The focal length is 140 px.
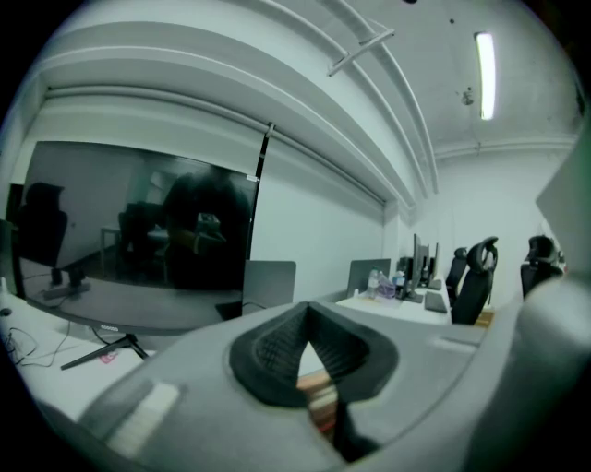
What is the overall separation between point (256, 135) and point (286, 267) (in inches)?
25.10

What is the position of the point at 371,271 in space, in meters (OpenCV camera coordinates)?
(0.449, 0.232, 0.792)

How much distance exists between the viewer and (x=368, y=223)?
1219 millimetres

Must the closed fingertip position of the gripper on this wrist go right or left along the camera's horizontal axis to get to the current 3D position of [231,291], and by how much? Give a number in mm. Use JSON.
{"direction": "left", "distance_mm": 137}

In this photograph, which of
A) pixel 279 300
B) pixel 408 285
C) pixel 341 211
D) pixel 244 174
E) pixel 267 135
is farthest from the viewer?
pixel 341 211

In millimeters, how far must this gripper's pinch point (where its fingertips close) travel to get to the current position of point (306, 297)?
736

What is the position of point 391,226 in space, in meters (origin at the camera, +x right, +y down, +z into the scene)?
(1.006, -0.090, 1.365)

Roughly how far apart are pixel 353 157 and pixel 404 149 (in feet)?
1.490

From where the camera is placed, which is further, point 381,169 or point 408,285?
point 381,169

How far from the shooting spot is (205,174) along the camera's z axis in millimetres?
201

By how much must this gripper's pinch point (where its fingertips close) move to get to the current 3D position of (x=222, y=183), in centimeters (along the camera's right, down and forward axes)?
(-14.5, -14.3, 10.9)

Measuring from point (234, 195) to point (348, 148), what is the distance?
80.5 cm

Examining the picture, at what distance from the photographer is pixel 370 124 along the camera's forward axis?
79.3 centimetres

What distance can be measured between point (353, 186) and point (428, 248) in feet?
4.155

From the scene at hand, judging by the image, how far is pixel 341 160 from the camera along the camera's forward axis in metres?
0.856

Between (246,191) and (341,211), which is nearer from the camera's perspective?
(246,191)

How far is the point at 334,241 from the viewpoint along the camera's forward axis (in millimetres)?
918

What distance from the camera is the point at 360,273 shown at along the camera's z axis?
76.7 cm

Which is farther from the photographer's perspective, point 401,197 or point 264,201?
point 401,197

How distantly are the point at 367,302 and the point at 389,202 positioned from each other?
1195 mm

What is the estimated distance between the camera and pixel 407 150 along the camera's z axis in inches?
31.18

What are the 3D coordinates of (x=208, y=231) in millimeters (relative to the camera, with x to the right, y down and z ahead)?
(-156, -4, 212)

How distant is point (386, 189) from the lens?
1.171 m

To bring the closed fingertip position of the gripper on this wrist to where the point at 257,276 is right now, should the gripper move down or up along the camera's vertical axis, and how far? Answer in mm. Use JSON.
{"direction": "down", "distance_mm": 71}

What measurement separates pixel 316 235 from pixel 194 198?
0.684 metres

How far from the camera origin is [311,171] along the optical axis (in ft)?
2.610

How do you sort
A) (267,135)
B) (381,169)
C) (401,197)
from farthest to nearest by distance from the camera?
(401,197)
(381,169)
(267,135)
